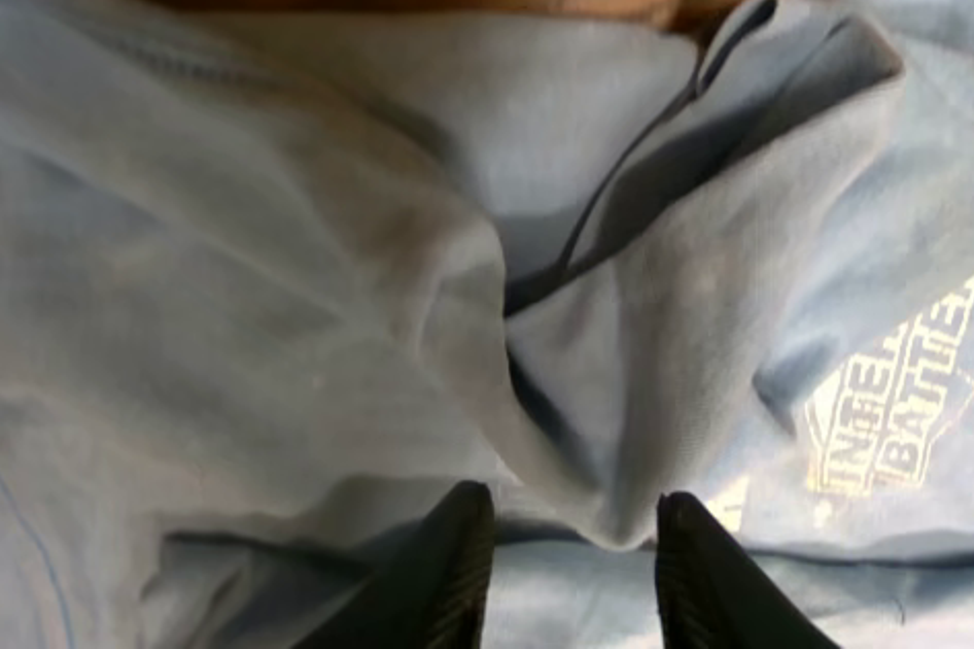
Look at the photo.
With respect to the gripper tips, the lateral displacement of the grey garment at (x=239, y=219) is 65 mm left.
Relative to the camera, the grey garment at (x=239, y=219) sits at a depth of 129 mm.
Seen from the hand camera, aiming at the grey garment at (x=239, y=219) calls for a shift up.
